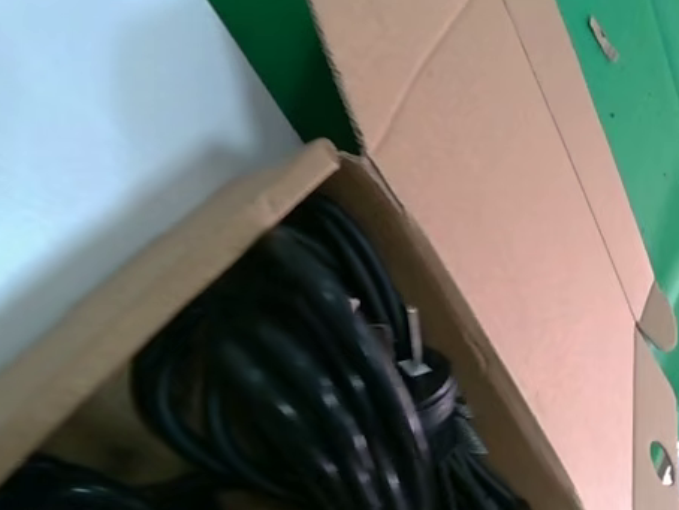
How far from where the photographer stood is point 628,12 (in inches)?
14.39

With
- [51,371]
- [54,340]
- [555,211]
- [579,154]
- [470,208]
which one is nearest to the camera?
[51,371]

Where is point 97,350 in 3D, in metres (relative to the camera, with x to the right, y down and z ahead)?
(-0.048, 0.019, 0.121)

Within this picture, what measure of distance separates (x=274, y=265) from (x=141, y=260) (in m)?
0.043

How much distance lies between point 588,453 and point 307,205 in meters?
0.163

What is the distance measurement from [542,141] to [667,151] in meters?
0.187

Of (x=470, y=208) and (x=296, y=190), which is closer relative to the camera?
(x=296, y=190)

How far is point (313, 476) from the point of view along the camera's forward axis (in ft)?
0.400

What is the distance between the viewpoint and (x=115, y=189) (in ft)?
0.552

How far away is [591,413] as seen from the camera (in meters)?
0.245

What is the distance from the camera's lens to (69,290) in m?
0.160

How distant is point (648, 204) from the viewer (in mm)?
384

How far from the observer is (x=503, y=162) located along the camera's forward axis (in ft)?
0.764

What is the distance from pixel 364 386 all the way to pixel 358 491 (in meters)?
0.022

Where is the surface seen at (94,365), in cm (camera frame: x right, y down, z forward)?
(-4.9, 2.2, 12.0)

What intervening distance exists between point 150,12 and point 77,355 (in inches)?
4.08

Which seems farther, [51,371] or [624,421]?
[624,421]

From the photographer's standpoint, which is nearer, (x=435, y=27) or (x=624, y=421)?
(x=435, y=27)

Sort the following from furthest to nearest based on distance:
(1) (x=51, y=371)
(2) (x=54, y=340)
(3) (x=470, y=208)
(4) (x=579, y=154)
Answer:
(4) (x=579, y=154) > (3) (x=470, y=208) > (2) (x=54, y=340) > (1) (x=51, y=371)

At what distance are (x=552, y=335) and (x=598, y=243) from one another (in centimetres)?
12.0

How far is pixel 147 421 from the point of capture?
154mm

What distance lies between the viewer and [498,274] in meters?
0.200

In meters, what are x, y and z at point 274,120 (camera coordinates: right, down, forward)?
(-0.021, -0.044, 0.200)
